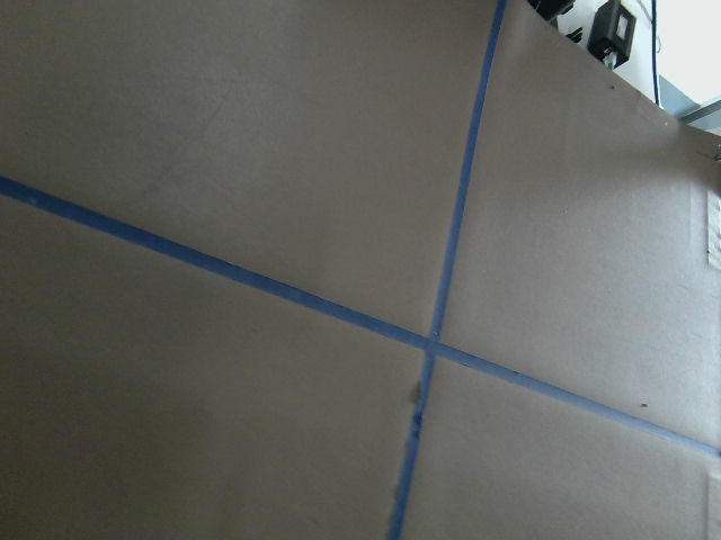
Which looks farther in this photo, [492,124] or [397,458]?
[492,124]

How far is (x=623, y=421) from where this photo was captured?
0.504 m

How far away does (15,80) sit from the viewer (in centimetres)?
31.0

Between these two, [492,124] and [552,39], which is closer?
[492,124]

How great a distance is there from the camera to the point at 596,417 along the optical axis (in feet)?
1.598

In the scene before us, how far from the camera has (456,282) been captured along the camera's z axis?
0.440 m

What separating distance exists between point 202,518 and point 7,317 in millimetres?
158

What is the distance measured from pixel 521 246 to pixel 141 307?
33.2 cm

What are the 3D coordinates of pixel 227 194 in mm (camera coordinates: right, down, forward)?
(-93, -51, 359)

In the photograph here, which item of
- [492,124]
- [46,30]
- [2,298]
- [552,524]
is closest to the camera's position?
[2,298]

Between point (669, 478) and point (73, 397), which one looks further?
point (669, 478)

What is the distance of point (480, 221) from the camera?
1.538 ft

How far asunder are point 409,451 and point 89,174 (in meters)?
0.287

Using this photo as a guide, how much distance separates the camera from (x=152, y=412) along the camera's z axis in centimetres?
30.8

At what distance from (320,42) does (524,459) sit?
1.262 feet

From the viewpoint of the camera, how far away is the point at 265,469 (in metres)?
0.332

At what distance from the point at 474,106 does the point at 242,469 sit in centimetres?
37.7

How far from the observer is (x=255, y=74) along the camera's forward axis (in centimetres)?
39.0

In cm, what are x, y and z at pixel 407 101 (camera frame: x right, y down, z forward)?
(4.0, -14.6, 45.7)

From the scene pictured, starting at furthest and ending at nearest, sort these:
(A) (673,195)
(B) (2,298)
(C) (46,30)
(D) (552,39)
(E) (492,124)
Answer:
1. (A) (673,195)
2. (D) (552,39)
3. (E) (492,124)
4. (C) (46,30)
5. (B) (2,298)

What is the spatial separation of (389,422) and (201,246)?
0.600 ft

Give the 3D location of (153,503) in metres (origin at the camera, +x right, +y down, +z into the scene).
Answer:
(-0.119, 0.135, 0.298)

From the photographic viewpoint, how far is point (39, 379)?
0.931 ft
